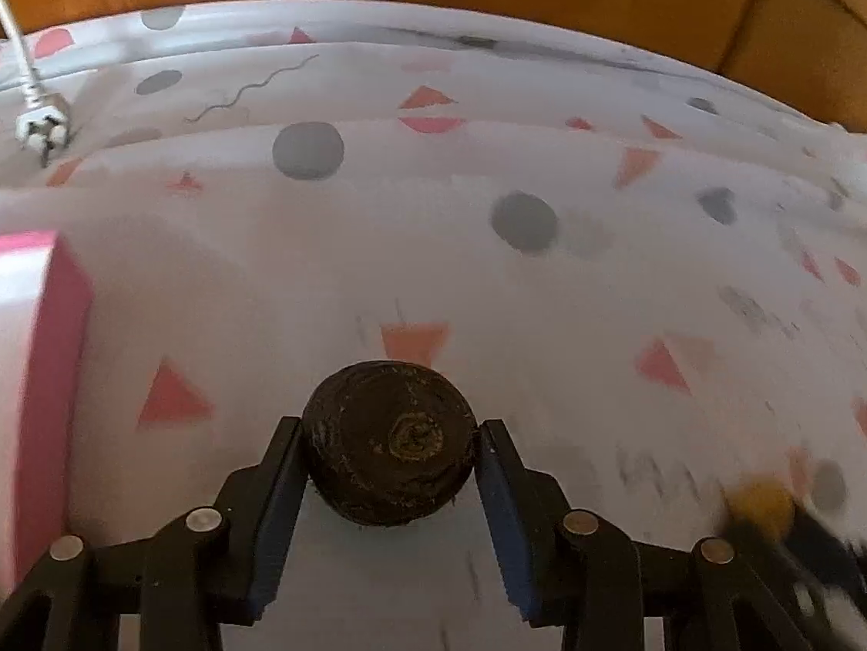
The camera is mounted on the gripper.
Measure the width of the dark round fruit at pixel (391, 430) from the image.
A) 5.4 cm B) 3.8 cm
B
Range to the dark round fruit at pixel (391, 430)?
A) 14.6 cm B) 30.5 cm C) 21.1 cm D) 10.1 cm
D
